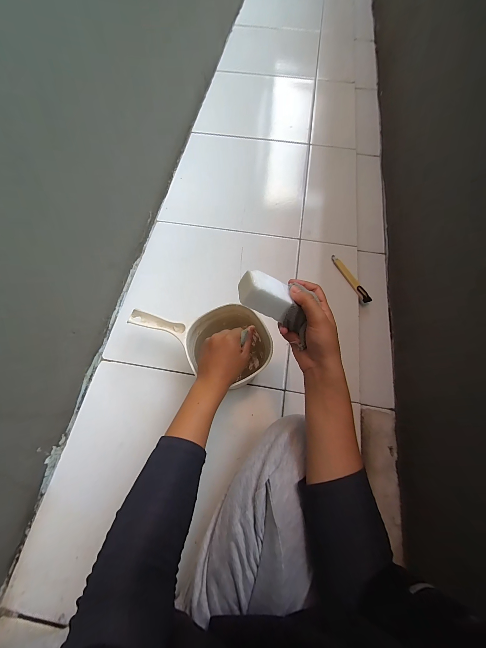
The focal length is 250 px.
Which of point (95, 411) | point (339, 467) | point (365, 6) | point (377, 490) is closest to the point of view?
point (339, 467)

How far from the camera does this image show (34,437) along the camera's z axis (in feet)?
1.35

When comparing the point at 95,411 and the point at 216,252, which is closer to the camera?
the point at 95,411

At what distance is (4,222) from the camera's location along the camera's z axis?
1.029 feet

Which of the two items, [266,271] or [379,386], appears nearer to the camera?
[379,386]

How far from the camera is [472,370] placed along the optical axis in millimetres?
390

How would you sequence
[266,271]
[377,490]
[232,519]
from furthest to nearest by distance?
[266,271] → [377,490] → [232,519]

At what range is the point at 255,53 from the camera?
1.05 metres

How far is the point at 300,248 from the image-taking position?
661 millimetres

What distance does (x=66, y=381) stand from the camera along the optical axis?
0.46 metres

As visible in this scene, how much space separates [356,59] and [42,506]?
1.69m

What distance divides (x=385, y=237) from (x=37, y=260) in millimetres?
767

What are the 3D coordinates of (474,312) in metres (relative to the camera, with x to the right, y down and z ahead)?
(0.330, -0.016, 0.362)

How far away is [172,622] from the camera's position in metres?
0.22

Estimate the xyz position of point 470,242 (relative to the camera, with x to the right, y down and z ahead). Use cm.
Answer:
(34.7, -12.5, 38.7)

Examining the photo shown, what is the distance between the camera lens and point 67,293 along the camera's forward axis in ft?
1.44

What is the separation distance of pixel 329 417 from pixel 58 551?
0.51 meters

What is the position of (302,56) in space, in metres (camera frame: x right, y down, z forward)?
(0.245, -1.100, 1.042)

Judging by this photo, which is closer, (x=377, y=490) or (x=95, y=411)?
(x=377, y=490)

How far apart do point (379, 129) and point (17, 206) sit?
1.06 meters

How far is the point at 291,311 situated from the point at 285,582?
0.31 metres

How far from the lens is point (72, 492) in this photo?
460mm

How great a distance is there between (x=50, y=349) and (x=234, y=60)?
131.5 cm
